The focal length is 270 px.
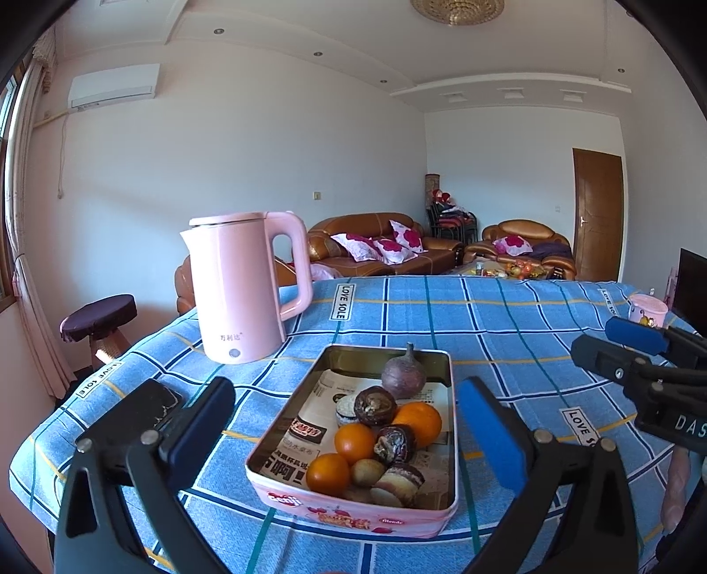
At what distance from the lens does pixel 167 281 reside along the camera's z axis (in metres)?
1.843

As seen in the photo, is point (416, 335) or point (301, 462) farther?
point (416, 335)

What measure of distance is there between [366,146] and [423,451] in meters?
3.634

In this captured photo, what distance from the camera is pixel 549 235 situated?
2.883m

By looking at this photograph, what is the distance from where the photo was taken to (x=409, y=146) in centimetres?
374.8

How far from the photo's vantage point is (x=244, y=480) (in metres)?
0.183

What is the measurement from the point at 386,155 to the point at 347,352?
12.505 feet

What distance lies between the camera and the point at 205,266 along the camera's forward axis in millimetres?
333

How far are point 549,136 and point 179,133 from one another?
470.9 cm

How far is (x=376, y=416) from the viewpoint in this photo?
0.213m

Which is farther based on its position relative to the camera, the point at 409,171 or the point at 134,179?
the point at 409,171

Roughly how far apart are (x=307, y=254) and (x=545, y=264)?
327.1 centimetres

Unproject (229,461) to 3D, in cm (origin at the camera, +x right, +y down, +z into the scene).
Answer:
(-10.6, 14.6, 19.9)

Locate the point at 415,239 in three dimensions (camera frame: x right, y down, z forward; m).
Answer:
(0.851, -0.769, 3.169)

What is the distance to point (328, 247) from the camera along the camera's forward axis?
8.133 feet

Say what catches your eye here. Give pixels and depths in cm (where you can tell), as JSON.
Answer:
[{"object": "bench", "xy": [103, 316]}, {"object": "tall pink plastic kettle", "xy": [241, 287], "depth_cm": 35.4}, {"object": "purple pointed fruit", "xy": [403, 375], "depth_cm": 26.9}, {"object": "pink rectangular metal tin", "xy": [354, 512], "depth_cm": 13.2}]

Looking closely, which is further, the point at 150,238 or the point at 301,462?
the point at 150,238

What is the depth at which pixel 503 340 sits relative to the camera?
0.373m
